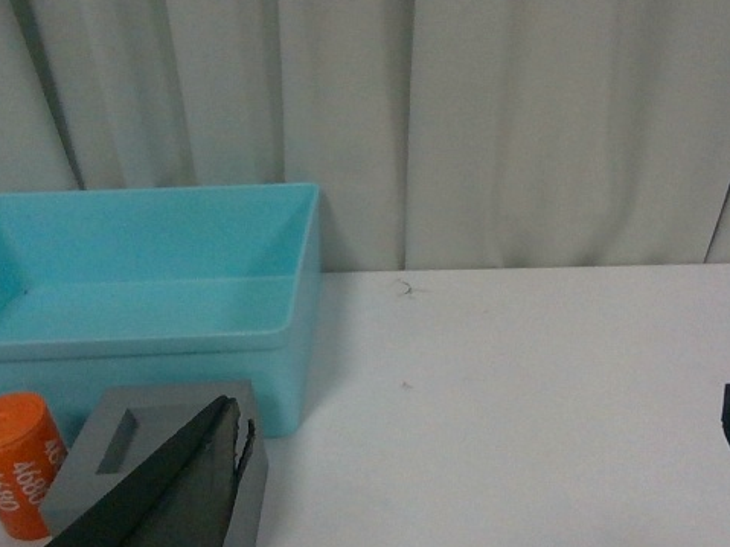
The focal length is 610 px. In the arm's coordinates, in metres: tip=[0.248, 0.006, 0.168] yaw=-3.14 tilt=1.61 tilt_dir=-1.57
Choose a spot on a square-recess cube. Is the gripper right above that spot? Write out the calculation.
Square-recess cube: at (130, 447)
Where the gripper would land: below the image
Offset right in the image ≈ -0.173 m
Offset up in the image ≈ 0.178 m
Image right, in the arm's axes = (cos(yaw), sin(yaw)) = (cos(-3.14), sin(-3.14)) = (-1.000, -0.002)
Image up, in the arm's axes = (-sin(yaw), cos(yaw)) = (0.002, -1.000)
Move = offset right × image right + offset up × image up = -0.173 × (-1.000, -0.002) + 0.178 × (0.002, -1.000) = (0.173, -0.178) m
Target = tip + move = (0.248, 0.006) + (0.173, -0.178) = (0.421, -0.172) m
Length of the move = √(0.173² + (-0.178)²) = 0.248 m
Lined up (within 0.02 m)? 0.248 ≥ 0.02, so no
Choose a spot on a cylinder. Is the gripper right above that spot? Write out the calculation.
Cylinder: at (8, 465)
Where the gripper would land: below the image
Offset right in the image ≈ -0.236 m
Offset up in the image ≈ 0.164 m
Image right, in the arm's axes = (cos(yaw), sin(yaw)) = (cos(-3.14), sin(-3.14)) = (-1.000, -0.002)
Image up, in the arm's axes = (-sin(yaw), cos(yaw)) = (0.002, -1.000)
Move = offset right × image right + offset up × image up = -0.236 × (-1.000, -0.002) + 0.164 × (0.002, -1.000) = (0.236, -0.164) m
Target = tip + move = (0.248, 0.006) + (0.236, -0.164) = (0.484, -0.158) m
Length of the move = √(0.236² + (-0.164)²) = 0.287 m
Lined up (within 0.02 m)? 0.287 ≥ 0.02, so no
